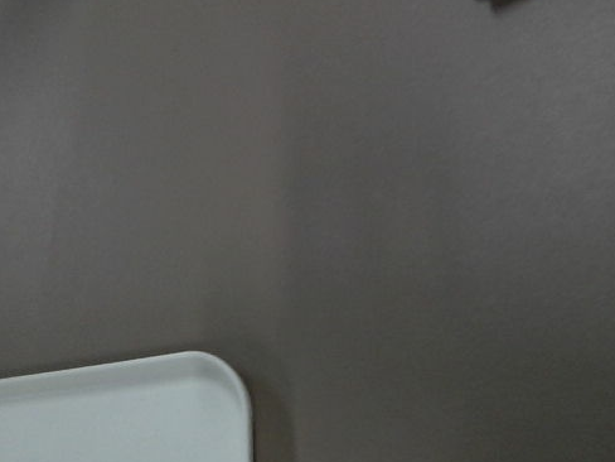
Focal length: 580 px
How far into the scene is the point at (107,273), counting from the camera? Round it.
approx. 34 centimetres

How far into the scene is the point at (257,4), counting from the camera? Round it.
approx. 37 centimetres

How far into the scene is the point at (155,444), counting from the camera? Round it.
approx. 29 centimetres

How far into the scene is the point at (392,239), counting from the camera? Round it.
approx. 28 centimetres

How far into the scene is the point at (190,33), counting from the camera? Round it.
approx. 39 centimetres

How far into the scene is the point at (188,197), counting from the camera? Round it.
approx. 34 centimetres

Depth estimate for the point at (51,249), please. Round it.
approx. 37 centimetres

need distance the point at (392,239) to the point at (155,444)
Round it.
approx. 16 centimetres

